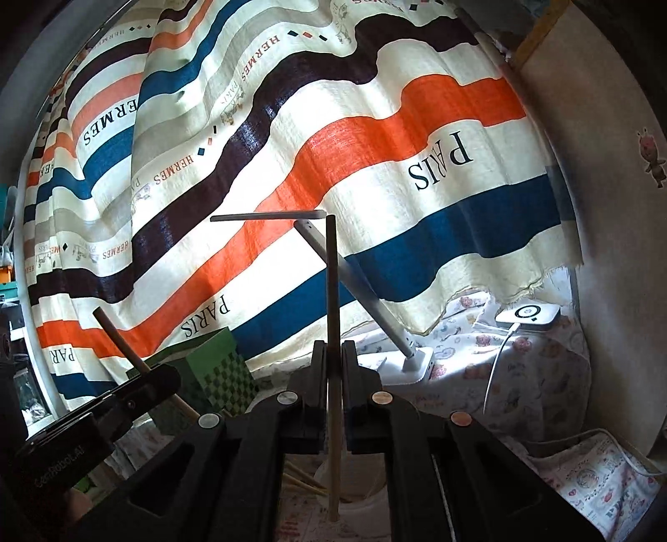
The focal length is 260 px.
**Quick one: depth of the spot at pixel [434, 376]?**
28.8 cm

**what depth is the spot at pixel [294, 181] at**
33.3 cm

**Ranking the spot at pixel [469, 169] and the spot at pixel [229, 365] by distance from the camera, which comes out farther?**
The spot at pixel [229, 365]

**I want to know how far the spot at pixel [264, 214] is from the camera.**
33.9 cm

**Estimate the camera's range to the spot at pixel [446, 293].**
30.0 cm

